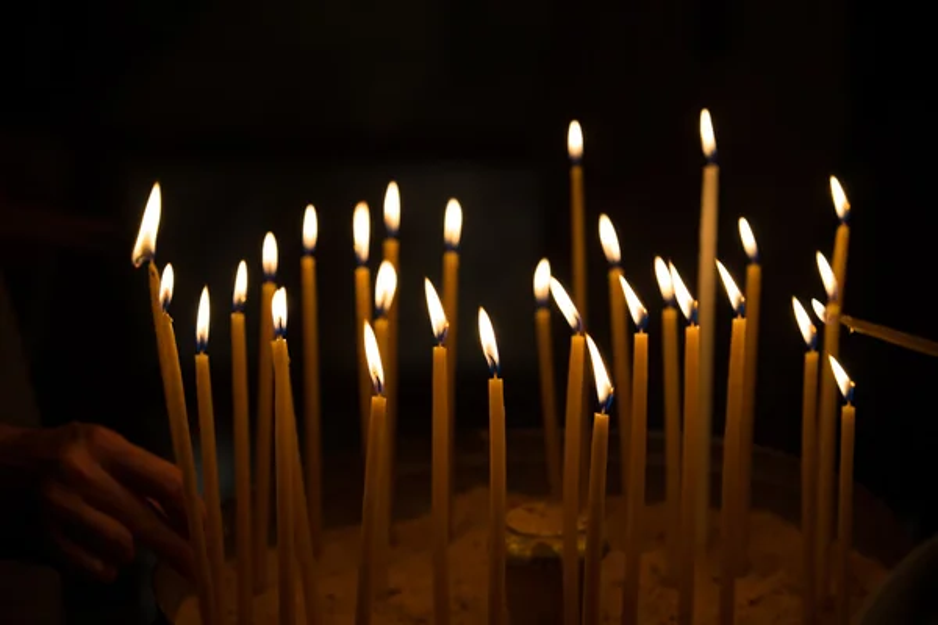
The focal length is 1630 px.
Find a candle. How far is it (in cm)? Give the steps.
Pixel: (707, 310)
Edge pixels: (701, 541), (707, 113)
Size in the image = √((707 − 701)² + (541 − 113)²) = 428 px
Actual size ≈ 23.0 cm
Distance from the camera = focal length × actual size / size in the image = 1630 × 23.0 / 428 = 87.6 cm
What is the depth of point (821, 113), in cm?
107.1
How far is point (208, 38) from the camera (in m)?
1.05
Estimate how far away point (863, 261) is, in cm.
109.7
